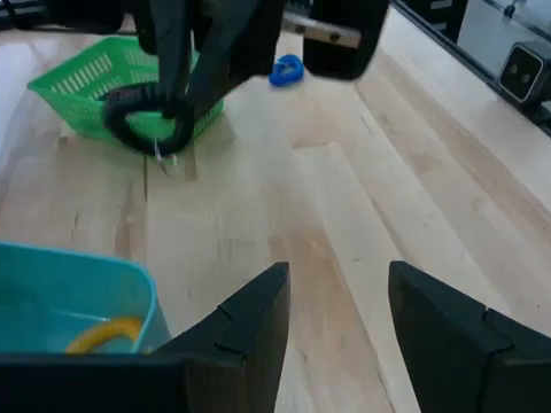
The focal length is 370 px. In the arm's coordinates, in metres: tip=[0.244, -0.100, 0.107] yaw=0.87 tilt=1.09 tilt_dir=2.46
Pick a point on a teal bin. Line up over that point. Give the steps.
Teal bin: at (24, 294)
Going straight down, the gripper lands at: (334, 397)
Offset right in the image ≈ -0.193 m
Offset up in the image ≈ 0.056 m
Image right, in the arm's axes = (cos(yaw), sin(yaw)) = (cos(0.87), sin(0.87)) = (0.645, 0.764)
Image up, in the arm's axes = (-sin(yaw), cos(yaw)) = (-0.764, 0.645)
Move = offset right · image right + offset up · image up = -0.193 · (0.645, 0.764) + 0.056 · (-0.764, 0.645) = (-0.167, -0.111) m
Target = tip + move = (0.244, -0.100) + (-0.167, -0.111) = (0.077, -0.211) m
Distance to move = √((-0.167)² + (-0.111)²) = 0.201 m
Lined up before the move (within 0.02 m)? 0.201 ≥ 0.02, so no
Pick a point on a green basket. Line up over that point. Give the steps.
Green basket: at (111, 64)
Going straight down, the gripper lands at: (334, 397)
Offset right in the image ≈ -0.226 m
Offset up in the image ≈ 0.326 m
Image right, in the arm's axes = (cos(yaw), sin(yaw)) = (cos(0.87), sin(0.87)) = (0.645, 0.764)
Image up, in the arm's axes = (-sin(yaw), cos(yaw)) = (-0.764, 0.645)
Move = offset right · image right + offset up · image up = -0.226 · (0.645, 0.764) + 0.326 · (-0.764, 0.645) = (-0.395, 0.038) m
Target = tip + move = (0.244, -0.100) + (-0.395, 0.038) = (-0.151, -0.062) m
Distance to move = √((-0.395)² + 0.038²) = 0.397 m
Lined up before the move (within 0.02 m)? 0.397 ≥ 0.02, so no
